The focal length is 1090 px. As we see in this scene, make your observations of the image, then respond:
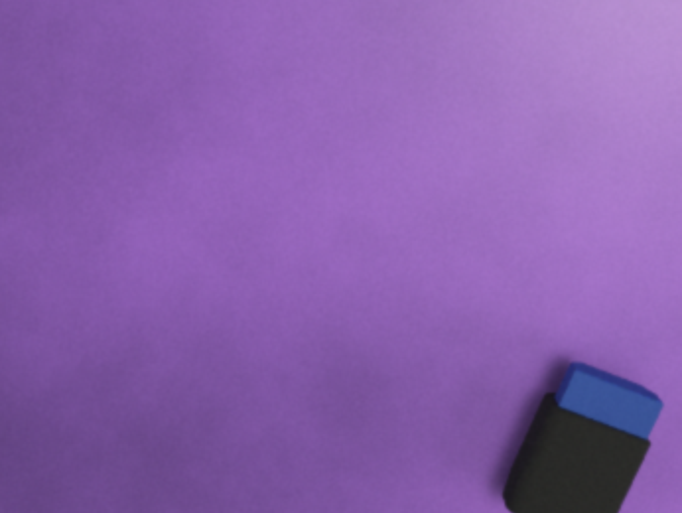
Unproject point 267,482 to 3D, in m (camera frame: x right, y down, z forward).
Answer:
(-0.016, 0.049, 0.240)

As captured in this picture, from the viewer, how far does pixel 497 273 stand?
0.23 metres

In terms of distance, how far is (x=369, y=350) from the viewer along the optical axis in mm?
233

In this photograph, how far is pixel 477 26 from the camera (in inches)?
8.51

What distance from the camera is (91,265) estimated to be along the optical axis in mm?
228

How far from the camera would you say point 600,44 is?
8.54 inches

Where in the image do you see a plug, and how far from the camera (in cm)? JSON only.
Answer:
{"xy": [582, 452], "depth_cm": 22.7}

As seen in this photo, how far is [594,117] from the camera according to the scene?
22.0 centimetres

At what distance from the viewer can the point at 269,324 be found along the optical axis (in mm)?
232

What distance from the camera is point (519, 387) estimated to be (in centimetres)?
23.5

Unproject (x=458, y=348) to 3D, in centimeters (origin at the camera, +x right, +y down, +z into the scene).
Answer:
(2.5, 1.9, 23.3)
